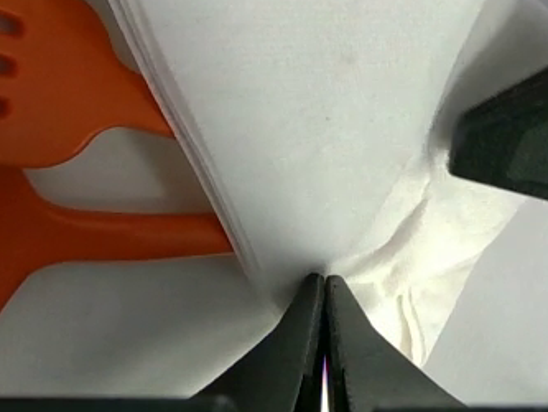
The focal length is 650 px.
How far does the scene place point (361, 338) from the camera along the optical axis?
0.11m

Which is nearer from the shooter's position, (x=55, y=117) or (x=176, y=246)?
(x=55, y=117)

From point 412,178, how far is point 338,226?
0.02m

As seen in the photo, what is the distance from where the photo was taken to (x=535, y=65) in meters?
0.15

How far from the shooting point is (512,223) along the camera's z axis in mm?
214

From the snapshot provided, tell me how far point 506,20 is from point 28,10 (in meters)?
0.10

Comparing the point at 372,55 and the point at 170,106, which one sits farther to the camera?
the point at 372,55

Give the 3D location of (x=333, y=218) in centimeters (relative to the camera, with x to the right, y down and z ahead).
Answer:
(1.3, 0.3, 13.7)

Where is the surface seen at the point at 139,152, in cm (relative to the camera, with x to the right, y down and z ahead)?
(-2.1, -0.8, 10.5)

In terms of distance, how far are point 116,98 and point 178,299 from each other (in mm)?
46

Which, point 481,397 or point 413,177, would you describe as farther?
point 481,397

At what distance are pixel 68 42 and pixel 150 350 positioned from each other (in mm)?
65

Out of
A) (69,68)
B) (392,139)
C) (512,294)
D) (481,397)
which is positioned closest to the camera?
(69,68)

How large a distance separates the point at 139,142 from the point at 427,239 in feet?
0.30

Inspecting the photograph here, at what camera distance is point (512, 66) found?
0.15 metres

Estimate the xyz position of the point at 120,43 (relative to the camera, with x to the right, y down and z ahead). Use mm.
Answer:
(-21, -23, 94)

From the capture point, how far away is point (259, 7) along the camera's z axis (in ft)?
0.33

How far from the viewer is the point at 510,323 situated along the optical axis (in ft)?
0.86

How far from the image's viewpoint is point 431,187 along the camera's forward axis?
0.509 ft

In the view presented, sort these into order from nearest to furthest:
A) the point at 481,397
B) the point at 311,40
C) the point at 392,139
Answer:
the point at 311,40, the point at 392,139, the point at 481,397

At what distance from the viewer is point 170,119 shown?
0.10 meters

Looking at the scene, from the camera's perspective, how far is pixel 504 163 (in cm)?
13.0

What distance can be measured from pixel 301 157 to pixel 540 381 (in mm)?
279
